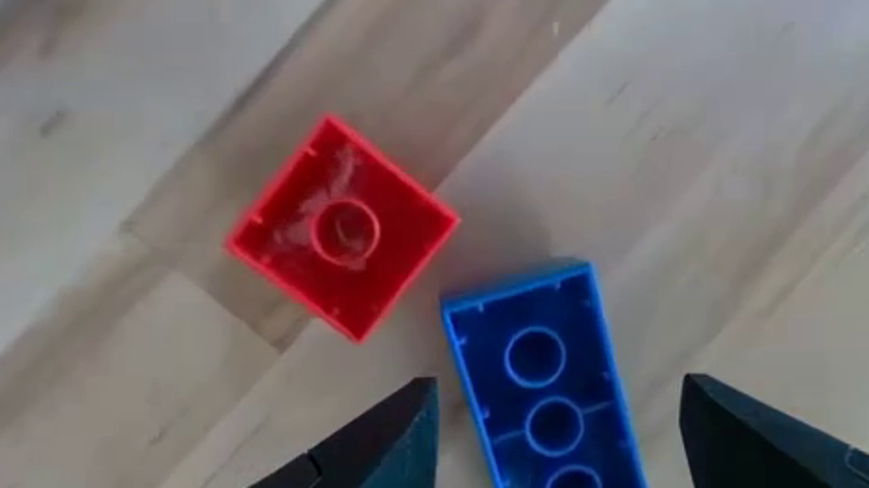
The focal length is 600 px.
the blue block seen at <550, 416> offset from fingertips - left: 0 cm, down: 2 cm, forward: 2 cm
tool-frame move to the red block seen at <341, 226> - left: 4 cm, up: 3 cm, forward: 2 cm
